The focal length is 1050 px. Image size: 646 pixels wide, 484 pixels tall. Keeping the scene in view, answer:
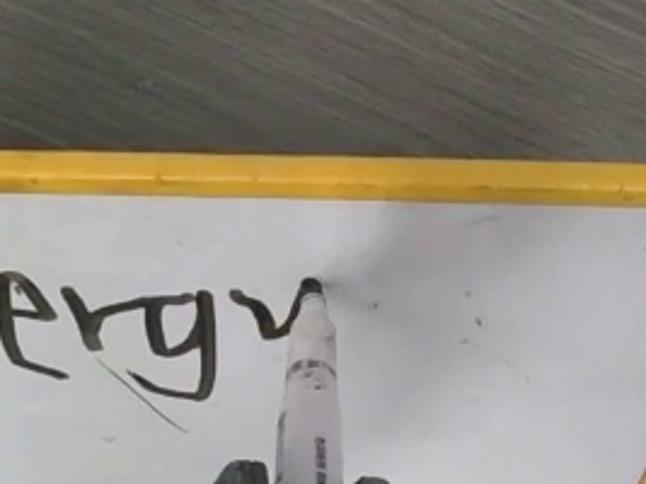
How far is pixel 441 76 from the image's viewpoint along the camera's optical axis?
350 mm

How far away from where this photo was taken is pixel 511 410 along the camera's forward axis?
0.723 feet

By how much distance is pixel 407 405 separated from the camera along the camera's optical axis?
22.2 centimetres

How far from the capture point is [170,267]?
19.1 centimetres

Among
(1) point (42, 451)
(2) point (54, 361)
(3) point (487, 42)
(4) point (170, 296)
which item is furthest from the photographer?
(3) point (487, 42)

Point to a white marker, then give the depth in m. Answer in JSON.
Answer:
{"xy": [306, 465], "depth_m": 0.139}

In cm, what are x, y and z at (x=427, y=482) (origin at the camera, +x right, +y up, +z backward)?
(2.5, -5.9, -25.0)

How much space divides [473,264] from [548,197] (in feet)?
0.068

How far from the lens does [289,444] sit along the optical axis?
14.5cm

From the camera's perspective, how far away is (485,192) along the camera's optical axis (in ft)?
0.557

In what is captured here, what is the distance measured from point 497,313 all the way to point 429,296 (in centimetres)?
1.4

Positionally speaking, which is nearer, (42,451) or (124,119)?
(42,451)

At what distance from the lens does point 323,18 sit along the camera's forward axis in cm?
35.2

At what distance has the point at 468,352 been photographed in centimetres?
20.5

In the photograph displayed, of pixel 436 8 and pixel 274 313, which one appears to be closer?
pixel 274 313

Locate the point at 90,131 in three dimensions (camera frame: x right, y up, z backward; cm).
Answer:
(-7.8, 3.6, -35.9)

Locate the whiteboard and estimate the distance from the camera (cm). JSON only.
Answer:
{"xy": [533, 383], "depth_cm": 21.1}

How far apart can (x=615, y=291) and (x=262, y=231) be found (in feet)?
0.208

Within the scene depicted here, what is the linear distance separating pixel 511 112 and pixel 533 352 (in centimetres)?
16.0
